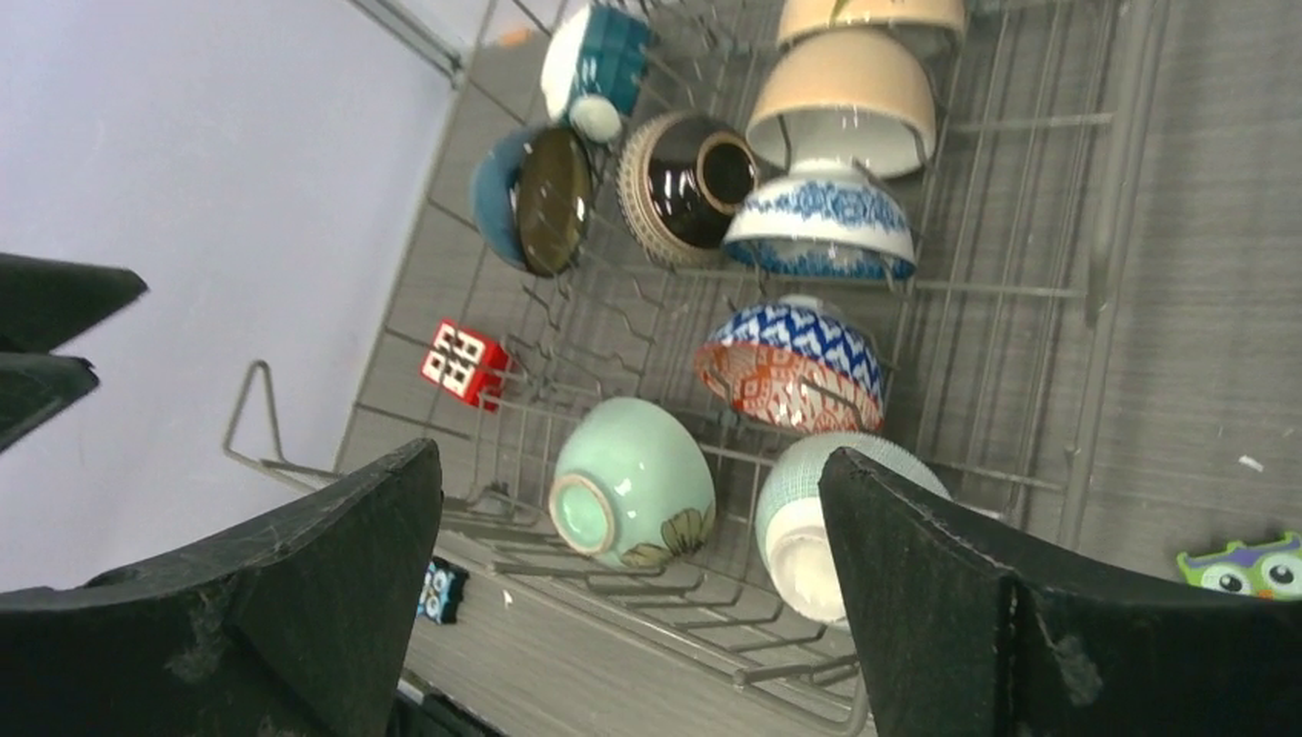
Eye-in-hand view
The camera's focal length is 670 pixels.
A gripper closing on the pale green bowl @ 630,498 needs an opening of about ten centimetres.
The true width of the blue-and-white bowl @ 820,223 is nine centimetres.
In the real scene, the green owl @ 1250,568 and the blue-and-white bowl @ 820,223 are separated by twenty-six centimetres, point to point.
